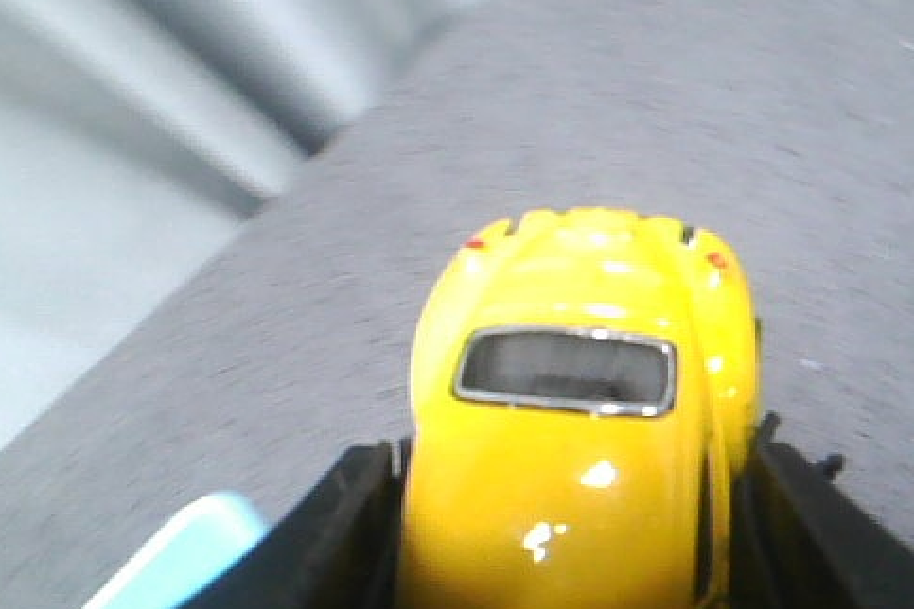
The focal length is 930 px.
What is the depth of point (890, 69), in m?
0.37
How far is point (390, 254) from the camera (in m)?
0.42
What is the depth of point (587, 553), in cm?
10.1
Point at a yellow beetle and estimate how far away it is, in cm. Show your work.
Position in the image: (585, 362)
Opposite edges: (406, 490), (728, 508)
Apparent span = sqrt((728 - 406)^2 + (508 - 490)^2) = 323 px
Physical span: about 3.8 cm
Distance = focal length * physical span / apparent span = 930 * 3.8 / 323 = 10.9 cm
